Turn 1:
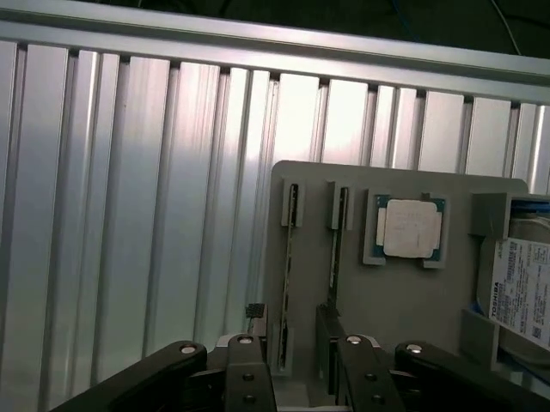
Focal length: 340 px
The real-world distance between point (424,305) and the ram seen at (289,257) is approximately 115 mm.
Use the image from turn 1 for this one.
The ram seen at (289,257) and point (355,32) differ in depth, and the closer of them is the ram seen at (289,257).
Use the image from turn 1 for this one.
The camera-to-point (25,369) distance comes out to 266 mm.
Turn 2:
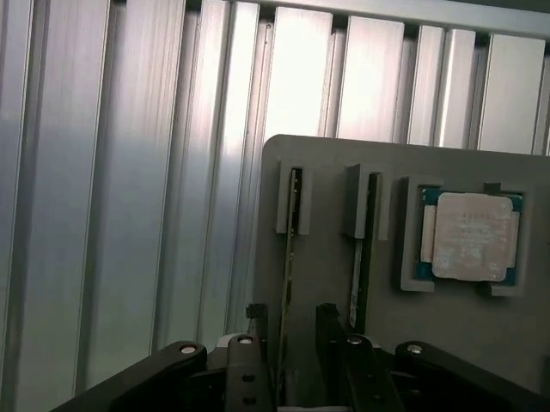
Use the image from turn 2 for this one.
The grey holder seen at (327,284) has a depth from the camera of 175 mm.
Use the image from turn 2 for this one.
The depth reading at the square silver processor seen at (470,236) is 165 mm.
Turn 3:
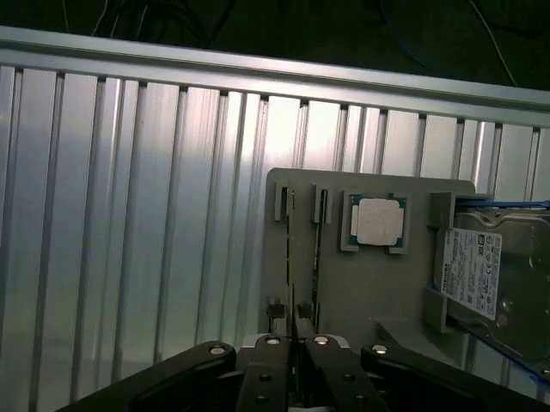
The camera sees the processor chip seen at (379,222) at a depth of 312 mm.
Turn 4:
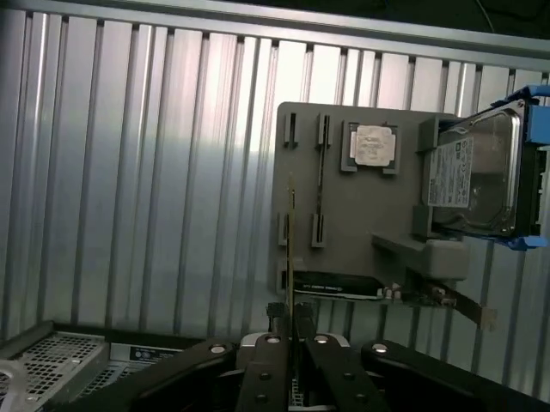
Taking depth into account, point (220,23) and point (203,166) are 164 mm apart.
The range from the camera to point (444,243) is 246 mm.
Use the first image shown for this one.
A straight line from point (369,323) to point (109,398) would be 225 mm long.
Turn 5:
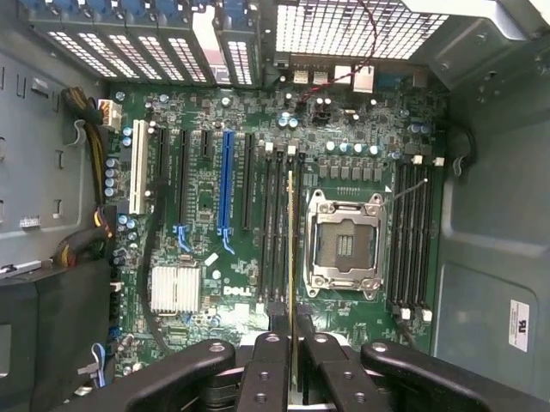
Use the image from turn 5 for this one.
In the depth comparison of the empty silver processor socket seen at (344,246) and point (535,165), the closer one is point (535,165).
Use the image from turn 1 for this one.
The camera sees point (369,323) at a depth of 264 mm.
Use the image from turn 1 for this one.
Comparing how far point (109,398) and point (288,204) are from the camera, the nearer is point (109,398).
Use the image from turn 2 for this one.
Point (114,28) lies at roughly 181 mm from the camera.
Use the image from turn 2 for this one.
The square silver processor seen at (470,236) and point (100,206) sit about 191 mm from each other.
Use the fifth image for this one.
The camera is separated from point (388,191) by 328 mm.
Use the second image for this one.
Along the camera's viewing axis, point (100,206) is 181 mm out.
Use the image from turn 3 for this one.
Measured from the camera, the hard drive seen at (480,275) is 251 mm away.
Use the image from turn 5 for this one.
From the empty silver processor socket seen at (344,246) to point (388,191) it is 68 mm.
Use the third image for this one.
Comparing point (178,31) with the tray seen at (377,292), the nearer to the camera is the tray seen at (377,292).
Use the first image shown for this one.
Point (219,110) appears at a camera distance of 270 mm.
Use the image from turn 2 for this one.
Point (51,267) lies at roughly 180 mm from the camera.
